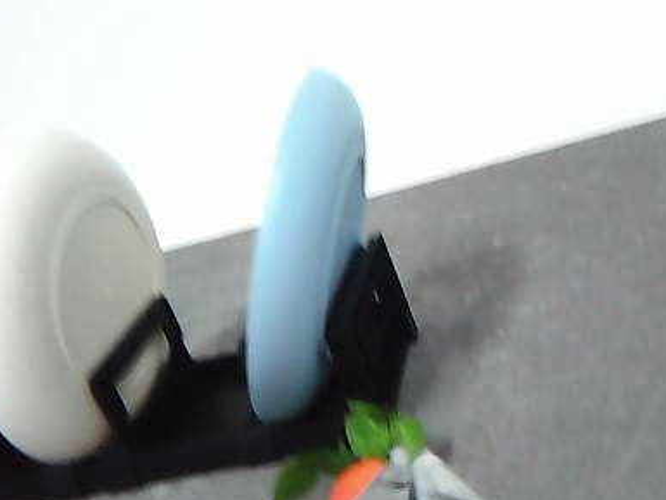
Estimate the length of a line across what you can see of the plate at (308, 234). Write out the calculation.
Physical size ≈ 17.9 cm
Edges: (264, 421), (345, 86)
Size in the image = sqrt((345 - 264)^2 + (421 - 86)^2) = 345 px
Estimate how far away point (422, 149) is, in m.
0.78
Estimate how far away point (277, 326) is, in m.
0.37
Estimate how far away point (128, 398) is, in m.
0.48
